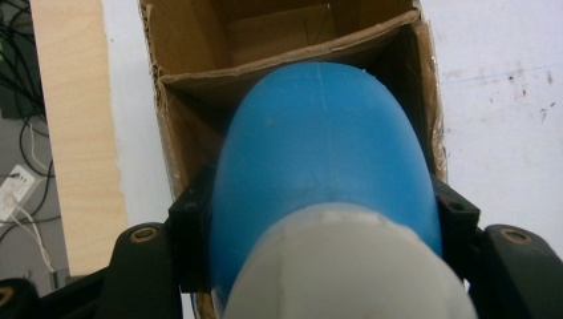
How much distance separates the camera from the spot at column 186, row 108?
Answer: Roughly 12 centimeters from the viewpoint.
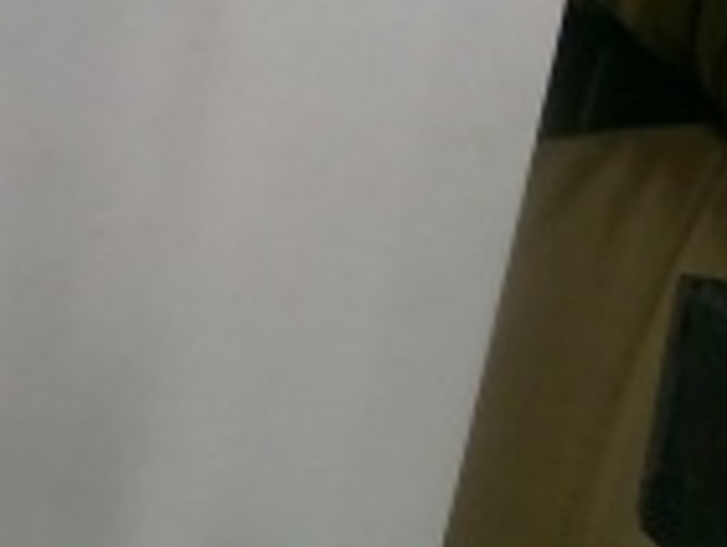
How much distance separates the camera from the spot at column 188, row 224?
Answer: Roughly 21 centimeters from the viewpoint.
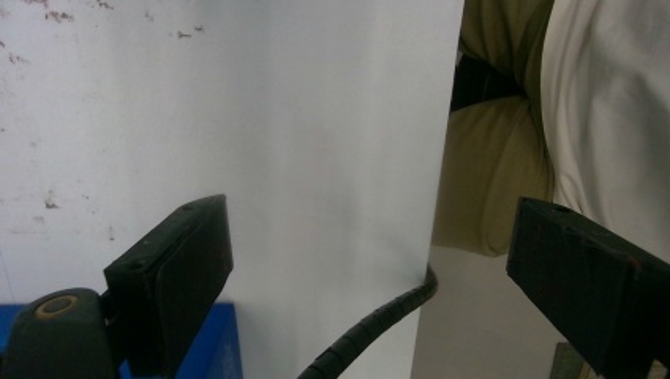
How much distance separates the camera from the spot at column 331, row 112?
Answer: Roughly 22 centimeters from the viewpoint.
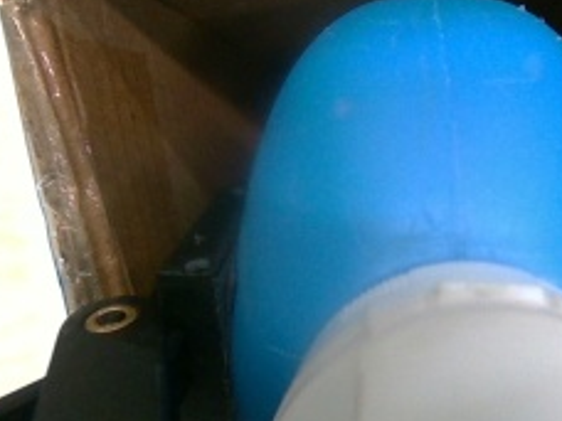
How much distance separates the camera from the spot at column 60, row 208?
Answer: Roughly 7 centimeters from the viewpoint.
